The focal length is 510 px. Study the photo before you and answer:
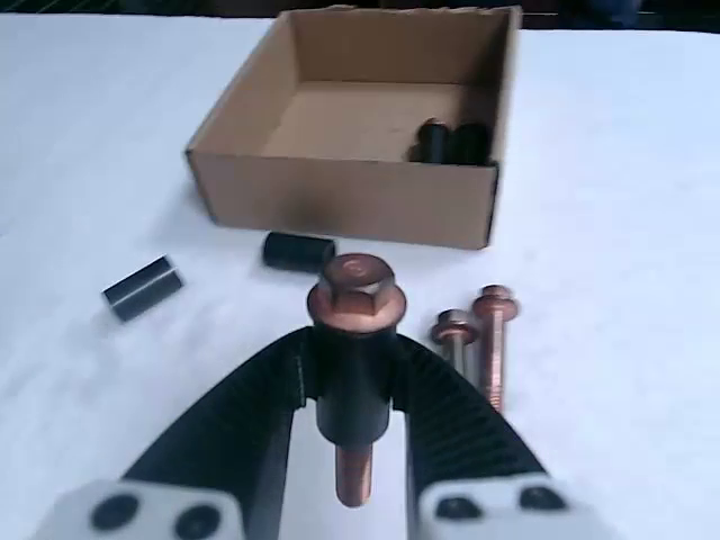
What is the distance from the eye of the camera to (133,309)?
0.241 m

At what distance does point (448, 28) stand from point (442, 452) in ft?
1.006

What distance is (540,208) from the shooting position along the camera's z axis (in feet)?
0.901

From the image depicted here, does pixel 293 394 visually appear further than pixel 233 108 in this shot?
No

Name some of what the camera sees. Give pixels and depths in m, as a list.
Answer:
- cardboard box [336, 203]: 0.254 m
- copper bolt [357, 291]: 0.110 m

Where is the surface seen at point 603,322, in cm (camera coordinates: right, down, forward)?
(10.2, 2.3, 22.3)

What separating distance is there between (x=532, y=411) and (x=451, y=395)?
107 mm

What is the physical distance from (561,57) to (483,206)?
0.207 m

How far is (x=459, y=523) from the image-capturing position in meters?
0.072

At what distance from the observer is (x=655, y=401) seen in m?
0.198

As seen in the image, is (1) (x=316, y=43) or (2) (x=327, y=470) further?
(1) (x=316, y=43)

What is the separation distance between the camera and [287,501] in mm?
186

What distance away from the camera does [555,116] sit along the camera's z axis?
32.8cm

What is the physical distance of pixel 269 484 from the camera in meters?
0.089

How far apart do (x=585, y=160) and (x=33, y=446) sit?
1.020 ft

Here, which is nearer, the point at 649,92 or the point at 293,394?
the point at 293,394

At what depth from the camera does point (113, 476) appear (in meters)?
0.198

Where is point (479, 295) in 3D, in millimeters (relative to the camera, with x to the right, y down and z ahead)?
(52, 12, 240)
